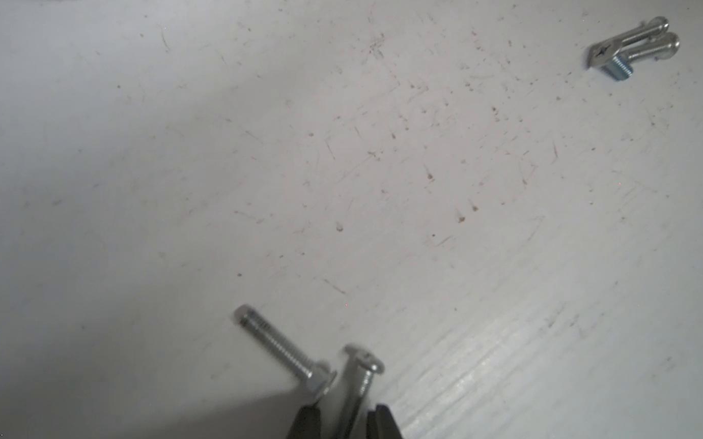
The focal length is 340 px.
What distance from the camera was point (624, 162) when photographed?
13.8cm

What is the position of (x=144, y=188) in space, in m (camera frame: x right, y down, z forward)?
(-0.064, -0.009, 0.105)

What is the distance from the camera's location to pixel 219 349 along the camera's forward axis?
0.098 m

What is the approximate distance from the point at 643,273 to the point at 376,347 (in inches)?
4.08

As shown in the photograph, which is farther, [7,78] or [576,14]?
[576,14]

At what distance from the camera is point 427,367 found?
0.107m

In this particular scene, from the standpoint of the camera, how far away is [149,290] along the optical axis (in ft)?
0.324

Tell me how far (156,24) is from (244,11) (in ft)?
0.100

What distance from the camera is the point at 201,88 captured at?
4.55 inches

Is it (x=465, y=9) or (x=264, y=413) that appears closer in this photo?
(x=264, y=413)

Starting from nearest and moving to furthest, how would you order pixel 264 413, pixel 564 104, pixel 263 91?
pixel 264 413 < pixel 263 91 < pixel 564 104

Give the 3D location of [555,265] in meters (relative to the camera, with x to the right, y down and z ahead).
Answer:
(0.072, 0.015, 0.122)

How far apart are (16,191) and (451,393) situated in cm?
14.2

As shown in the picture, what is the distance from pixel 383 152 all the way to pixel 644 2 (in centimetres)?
14.7

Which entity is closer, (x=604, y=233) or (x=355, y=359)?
(x=355, y=359)

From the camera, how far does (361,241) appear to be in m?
0.113

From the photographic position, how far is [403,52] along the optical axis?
13.2cm

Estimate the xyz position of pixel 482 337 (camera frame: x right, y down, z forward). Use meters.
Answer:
(0.043, 0.036, 0.112)

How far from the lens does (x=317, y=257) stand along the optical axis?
109mm

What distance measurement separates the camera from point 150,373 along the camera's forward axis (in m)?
0.094

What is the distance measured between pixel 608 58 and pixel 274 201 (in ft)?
0.464

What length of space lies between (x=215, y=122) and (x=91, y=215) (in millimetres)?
45

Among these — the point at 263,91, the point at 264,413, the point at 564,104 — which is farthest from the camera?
the point at 564,104
